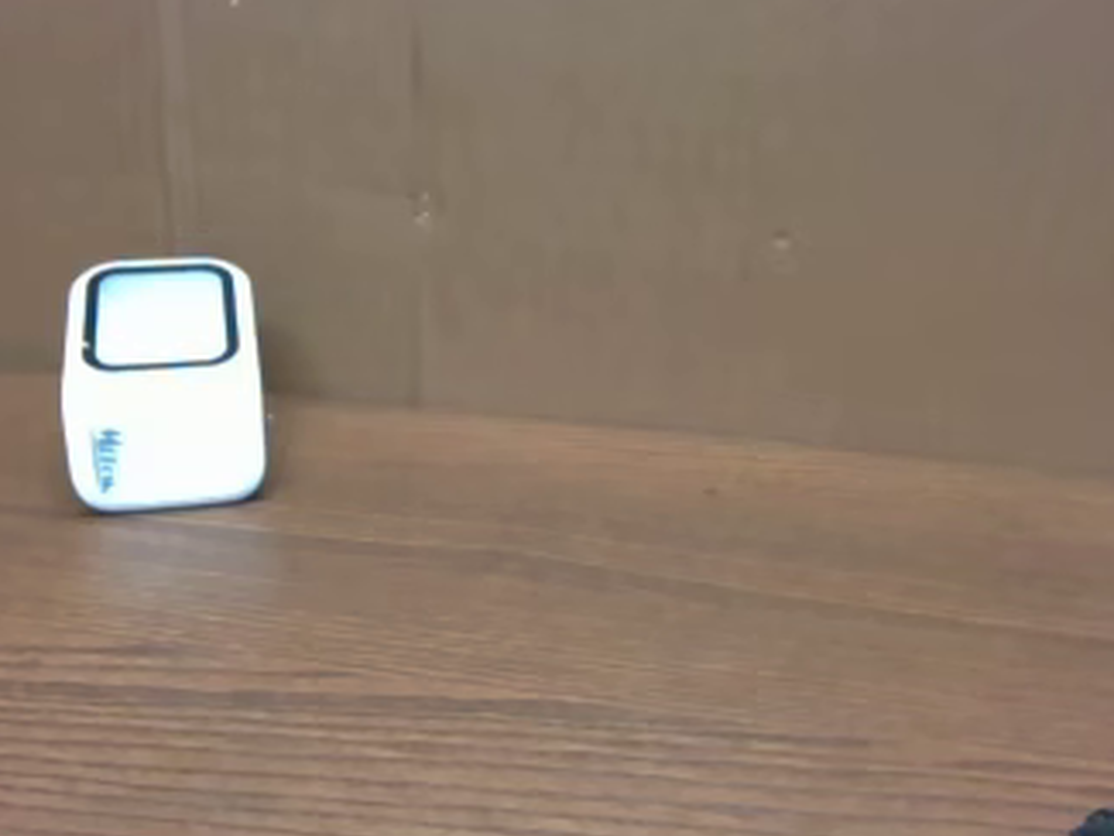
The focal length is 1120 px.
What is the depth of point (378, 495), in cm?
55.1
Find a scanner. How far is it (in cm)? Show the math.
Position in the image: (166, 385)
Endpoints: (63, 392), (261, 376)
Size in the image = sqrt((261 - 63)^2 + (392 - 376)^2) = 199 px
Actual size: about 8.9 cm
Distance = focal length * actual size / size in the image = 1120 * 8.9 / 199 = 50.1 cm
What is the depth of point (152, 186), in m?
0.632
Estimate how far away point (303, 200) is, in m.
0.619
